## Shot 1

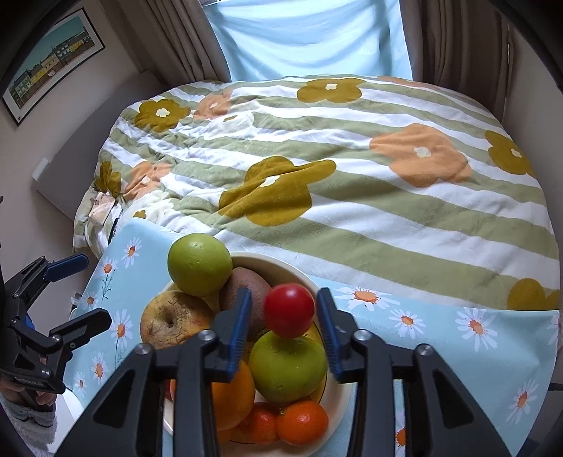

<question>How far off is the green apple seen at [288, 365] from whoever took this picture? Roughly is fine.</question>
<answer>0.12 metres</answer>
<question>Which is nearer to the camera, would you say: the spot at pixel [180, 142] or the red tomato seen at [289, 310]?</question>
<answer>the red tomato seen at [289, 310]</answer>
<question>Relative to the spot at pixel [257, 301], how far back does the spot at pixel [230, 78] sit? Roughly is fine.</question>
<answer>0.98 metres</answer>
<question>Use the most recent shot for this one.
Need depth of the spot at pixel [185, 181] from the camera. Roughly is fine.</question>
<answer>0.66 metres</answer>
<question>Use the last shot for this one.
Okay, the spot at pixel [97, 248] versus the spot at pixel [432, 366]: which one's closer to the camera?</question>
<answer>the spot at pixel [432, 366]</answer>
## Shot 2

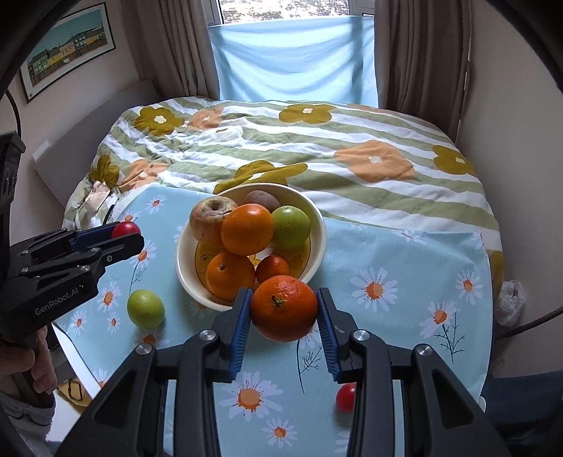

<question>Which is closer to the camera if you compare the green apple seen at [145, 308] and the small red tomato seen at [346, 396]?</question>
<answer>the small red tomato</answer>
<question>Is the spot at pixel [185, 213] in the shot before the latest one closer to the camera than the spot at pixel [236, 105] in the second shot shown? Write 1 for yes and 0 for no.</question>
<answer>1</answer>
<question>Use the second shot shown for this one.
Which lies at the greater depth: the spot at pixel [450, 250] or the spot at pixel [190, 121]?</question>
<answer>the spot at pixel [190, 121]</answer>
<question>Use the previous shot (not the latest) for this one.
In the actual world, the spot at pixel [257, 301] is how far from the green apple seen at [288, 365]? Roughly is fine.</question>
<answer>0.06 metres</answer>
